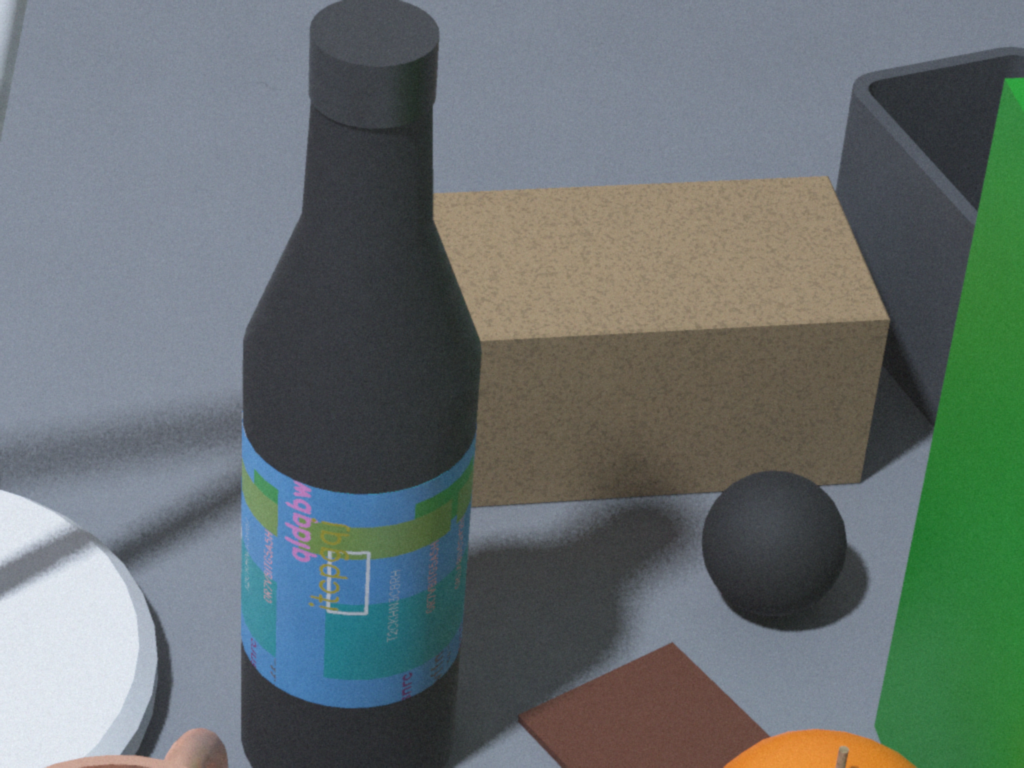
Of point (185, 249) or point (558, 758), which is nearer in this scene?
point (558, 758)

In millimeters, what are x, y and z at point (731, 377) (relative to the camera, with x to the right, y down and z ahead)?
(66, -2, 871)

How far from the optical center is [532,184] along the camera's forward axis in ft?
3.360

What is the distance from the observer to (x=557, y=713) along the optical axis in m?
0.817

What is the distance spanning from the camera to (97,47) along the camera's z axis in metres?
1.075

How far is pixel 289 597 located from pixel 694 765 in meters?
0.135

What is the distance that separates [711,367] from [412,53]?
0.770 feet

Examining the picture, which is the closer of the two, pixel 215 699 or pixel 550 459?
pixel 215 699

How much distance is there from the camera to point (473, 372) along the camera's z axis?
0.717m

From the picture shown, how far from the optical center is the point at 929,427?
932 mm

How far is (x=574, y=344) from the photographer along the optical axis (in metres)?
0.853

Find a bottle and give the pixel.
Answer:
(359, 426)

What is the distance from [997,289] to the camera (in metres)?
0.702

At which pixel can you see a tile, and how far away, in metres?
(644,718), 0.818 metres

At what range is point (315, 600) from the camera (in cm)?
74.0

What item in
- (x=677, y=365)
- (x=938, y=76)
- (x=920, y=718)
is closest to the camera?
(x=920, y=718)

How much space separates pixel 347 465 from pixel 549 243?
193 millimetres

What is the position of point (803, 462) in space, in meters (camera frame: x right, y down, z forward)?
(0.091, 0.024, 0.898)

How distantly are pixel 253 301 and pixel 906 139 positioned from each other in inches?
8.74
